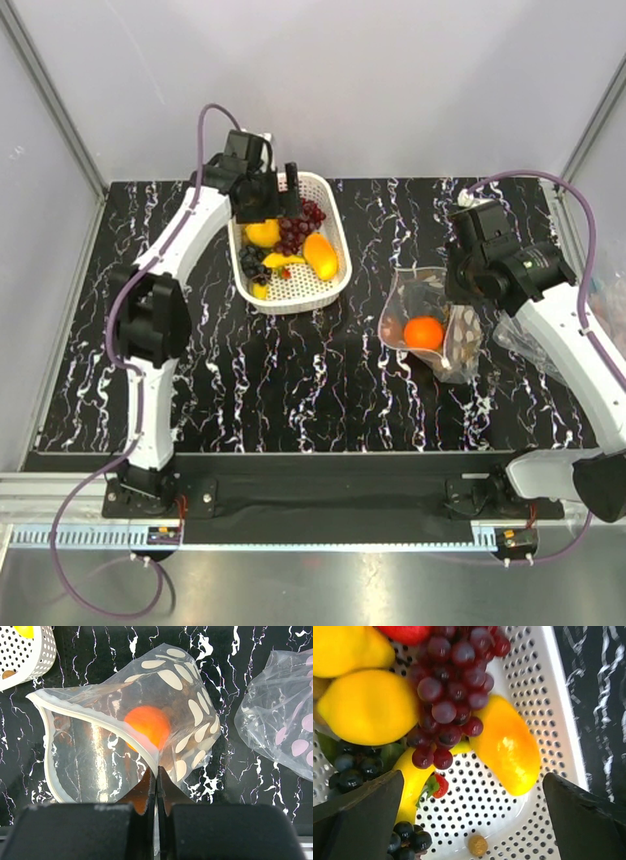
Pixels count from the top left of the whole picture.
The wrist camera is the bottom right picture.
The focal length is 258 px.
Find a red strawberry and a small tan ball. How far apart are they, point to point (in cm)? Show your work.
Red strawberry: pixel (441, 786), depth ≈ 28.0 cm
Small tan ball: pixel (476, 845), depth ≈ 30.3 cm
Gap across the image ≈ 8.3 cm
Depth gap = 30.3 − 28.0 = 2.3 cm
Distance = √(gap across the image² + depth gap²) = √(8.3² + 2.3²) = 8.6 cm
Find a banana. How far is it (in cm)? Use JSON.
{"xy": [412, 779], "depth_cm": 24.9}
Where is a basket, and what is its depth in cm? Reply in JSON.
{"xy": [555, 701], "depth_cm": 24.6}
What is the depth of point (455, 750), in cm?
28.3
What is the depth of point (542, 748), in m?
0.293
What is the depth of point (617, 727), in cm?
37.8
